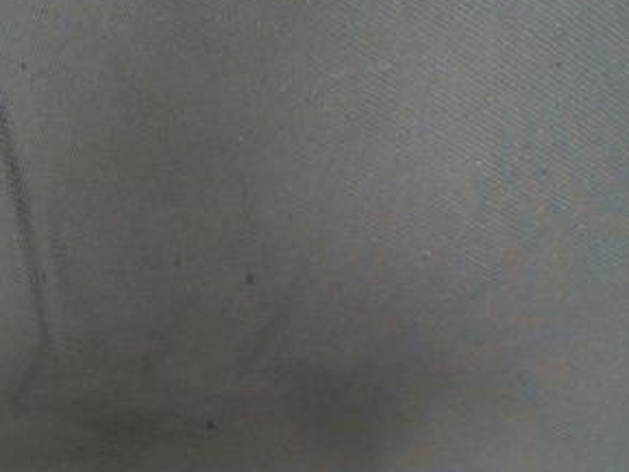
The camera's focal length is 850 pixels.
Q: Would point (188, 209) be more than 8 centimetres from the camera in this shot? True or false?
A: true
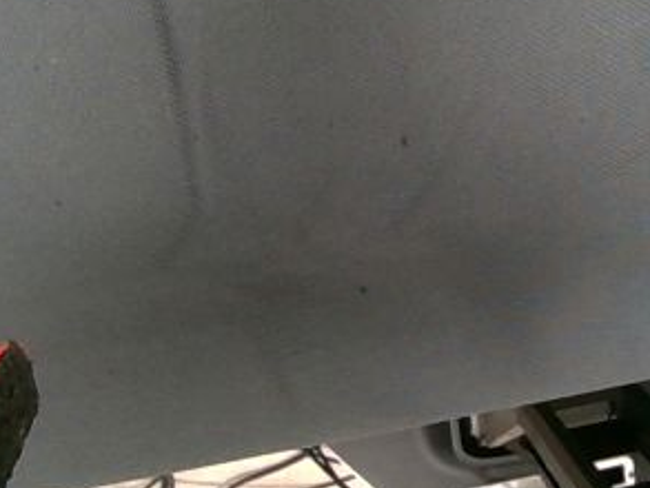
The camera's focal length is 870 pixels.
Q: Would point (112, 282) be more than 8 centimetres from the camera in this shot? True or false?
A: true
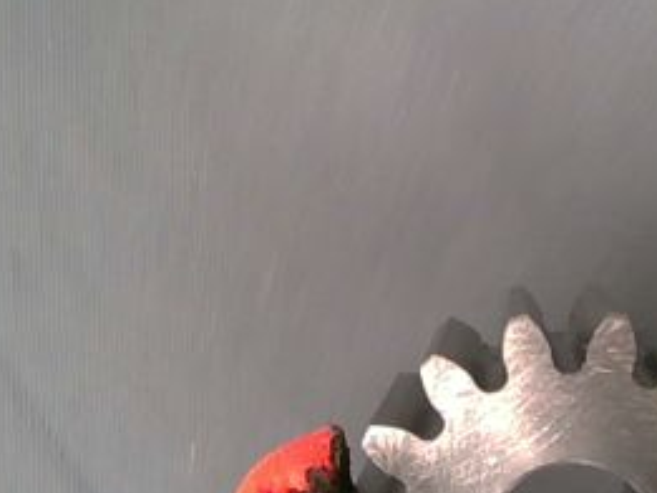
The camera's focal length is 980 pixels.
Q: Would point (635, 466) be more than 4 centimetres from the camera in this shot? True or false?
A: true
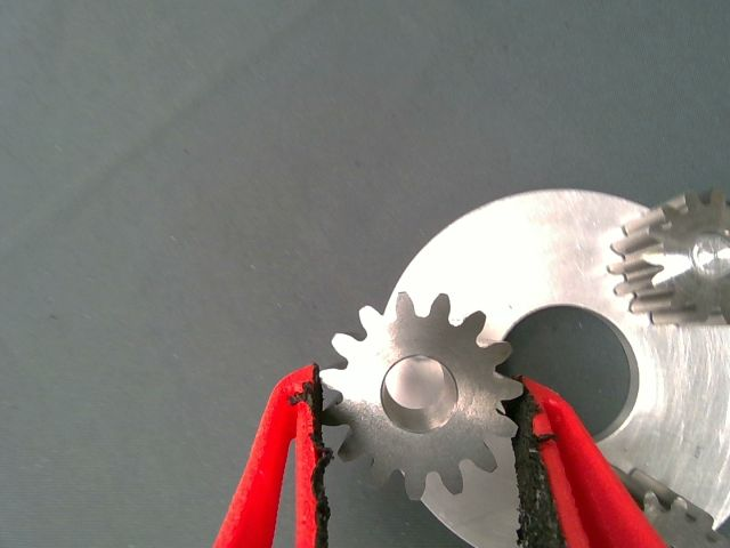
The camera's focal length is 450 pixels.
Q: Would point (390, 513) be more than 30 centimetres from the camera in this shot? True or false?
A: false
